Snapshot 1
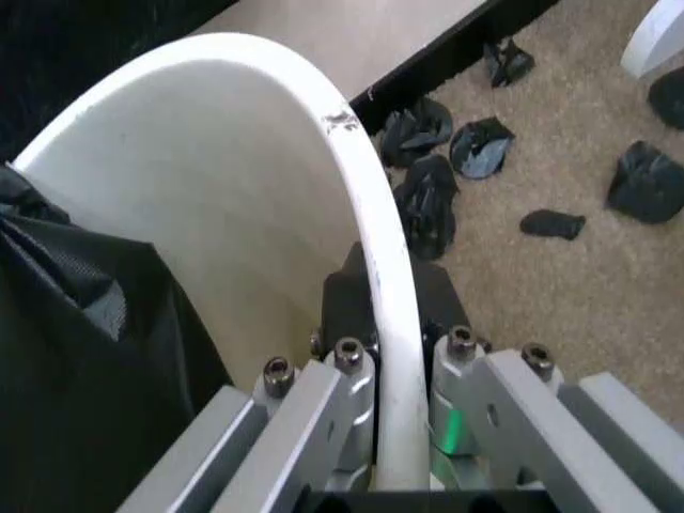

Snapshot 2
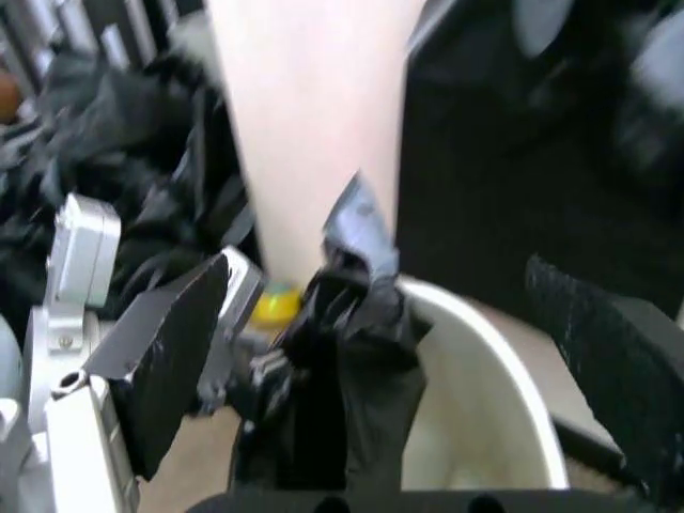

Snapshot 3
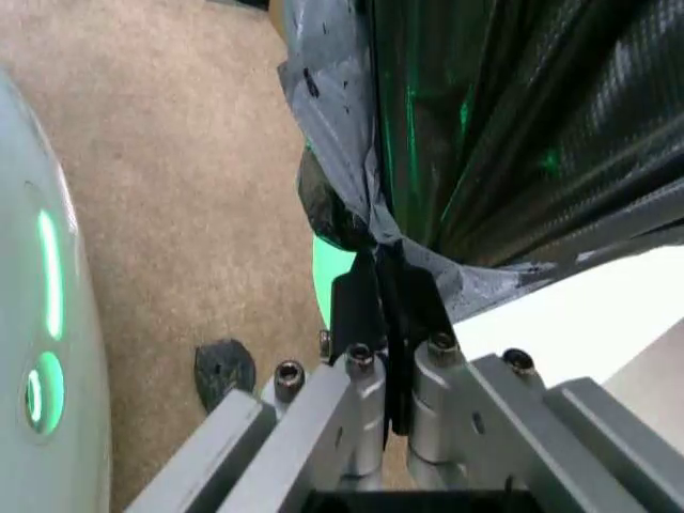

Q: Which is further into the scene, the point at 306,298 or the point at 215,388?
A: the point at 306,298
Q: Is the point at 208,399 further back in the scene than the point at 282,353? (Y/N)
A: N
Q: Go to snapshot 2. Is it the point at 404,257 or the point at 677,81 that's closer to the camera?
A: the point at 677,81
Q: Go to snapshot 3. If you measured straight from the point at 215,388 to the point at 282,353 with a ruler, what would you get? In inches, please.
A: about 3.4 inches
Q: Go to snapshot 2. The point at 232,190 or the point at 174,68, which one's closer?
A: the point at 232,190
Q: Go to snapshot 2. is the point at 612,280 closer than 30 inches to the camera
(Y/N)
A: Y
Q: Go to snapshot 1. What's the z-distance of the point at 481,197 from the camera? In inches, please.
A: about 15.1 inches
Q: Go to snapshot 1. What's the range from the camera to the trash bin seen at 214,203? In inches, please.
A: about 8.2 inches
